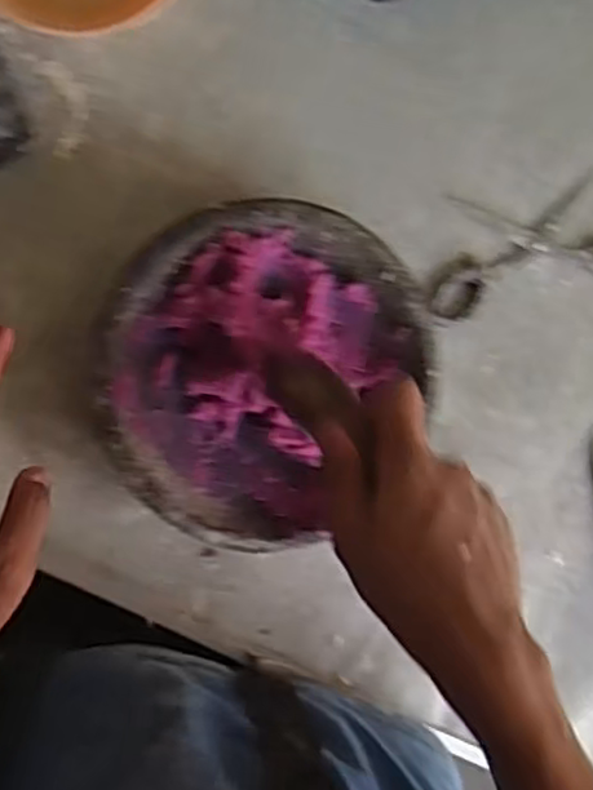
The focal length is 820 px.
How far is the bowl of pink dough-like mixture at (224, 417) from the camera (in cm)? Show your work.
Endpoints: (264, 198), (264, 552)
Actual size ≈ 21.8 cm
Size in the image = 552 − 198 = 354 px
Distance from the camera = focal length × actual size / size in the image = 820 × 21.8 / 354 = 50.5 cm
